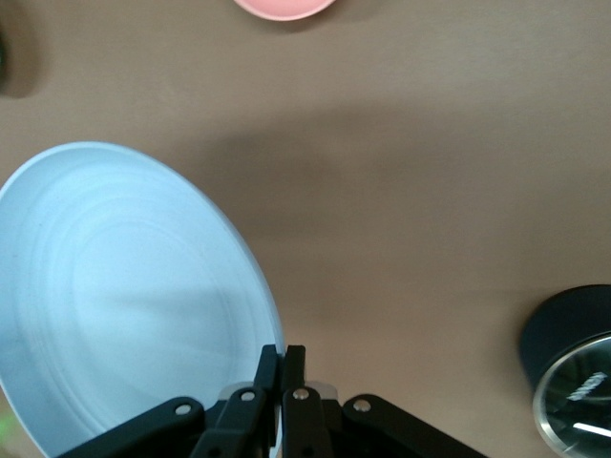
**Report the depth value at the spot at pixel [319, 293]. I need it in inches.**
About 18.7 in

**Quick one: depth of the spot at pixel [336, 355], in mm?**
About 501 mm

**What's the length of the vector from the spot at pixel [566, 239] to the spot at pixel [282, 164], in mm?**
About 313 mm

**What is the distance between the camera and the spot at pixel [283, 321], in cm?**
About 50.2 cm

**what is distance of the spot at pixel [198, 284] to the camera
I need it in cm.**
About 18.4 cm

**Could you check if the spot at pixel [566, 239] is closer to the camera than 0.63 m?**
Yes

